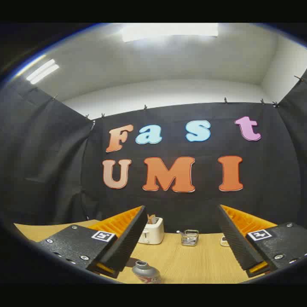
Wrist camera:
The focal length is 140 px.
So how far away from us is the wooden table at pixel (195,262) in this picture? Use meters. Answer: 0.423 meters
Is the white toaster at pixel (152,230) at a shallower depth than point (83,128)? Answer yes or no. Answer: Yes
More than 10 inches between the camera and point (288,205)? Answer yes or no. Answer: Yes
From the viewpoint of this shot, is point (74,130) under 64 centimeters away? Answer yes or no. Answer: No
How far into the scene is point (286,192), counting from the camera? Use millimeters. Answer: 664 millimeters
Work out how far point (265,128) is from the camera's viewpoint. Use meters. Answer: 0.890 meters
